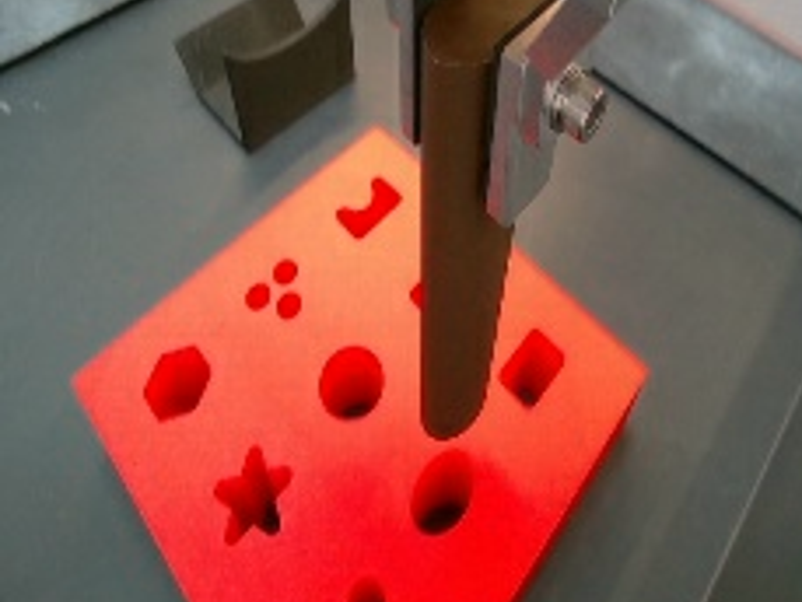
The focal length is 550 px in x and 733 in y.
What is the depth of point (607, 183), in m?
0.450
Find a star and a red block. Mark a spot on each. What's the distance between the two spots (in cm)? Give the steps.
Star: pixel (250, 495), depth ≈ 28.2 cm
Red block: pixel (323, 547), depth ≈ 25.5 cm
Gap across the image ≈ 4.5 cm
Depth gap = 28.2 − 25.5 = 2.7 cm
Straight-line distance = √(gap across the image² + depth gap²) = √(4.5² + 2.7²) = 5.2 cm
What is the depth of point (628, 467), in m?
0.330
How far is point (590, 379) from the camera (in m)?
0.304
